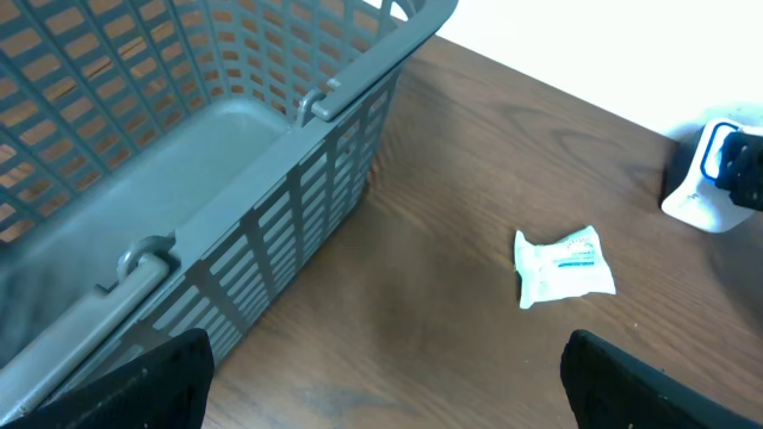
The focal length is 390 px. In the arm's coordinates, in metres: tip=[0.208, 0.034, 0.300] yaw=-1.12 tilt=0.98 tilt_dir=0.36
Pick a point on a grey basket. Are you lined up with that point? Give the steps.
Grey basket: at (171, 213)
Going straight down, the gripper lands at: (338, 413)
Offset right in the image ≈ -0.197 m
Offset up in the image ≈ 0.192 m
Image right, in the arm's axes = (cos(yaw), sin(yaw)) = (cos(-1.12), sin(-1.12)) = (0.436, -0.900)
Image up, in the arm's axes = (-sin(yaw), cos(yaw)) = (0.900, 0.436)
Move = offset right × image right + offset up × image up = -0.197 × (0.436, -0.900) + 0.192 × (0.900, 0.436) = (0.087, 0.261) m
Target = tip + move = (0.208, 0.034) + (0.087, 0.261) = (0.295, 0.295) m
Distance to move = √(0.087² + 0.261²) = 0.275 m
Lined up (within 0.02 m)? 0.275 ≥ 0.02, so no
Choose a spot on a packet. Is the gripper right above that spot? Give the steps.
Packet: at (563, 268)
Going straight down, the gripper lands at: (338, 413)
Offset right in the image ≈ 0.240 m
Offset up in the image ≈ 0.146 m
Image right, in the arm's axes = (cos(yaw), sin(yaw)) = (cos(-1.12), sin(-1.12)) = (0.436, -0.900)
Image up, in the arm's axes = (-sin(yaw), cos(yaw)) = (0.900, 0.436)
Move = offset right × image right + offset up × image up = 0.240 × (0.436, -0.900) + 0.146 × (0.900, 0.436) = (0.236, -0.152) m
Target = tip + move = (0.208, 0.034) + (0.236, -0.152) = (0.444, -0.118) m
Distance to move = √(0.236² + (-0.152)²) = 0.281 m
Lined up (within 0.02 m)? 0.281 ≥ 0.02, so no
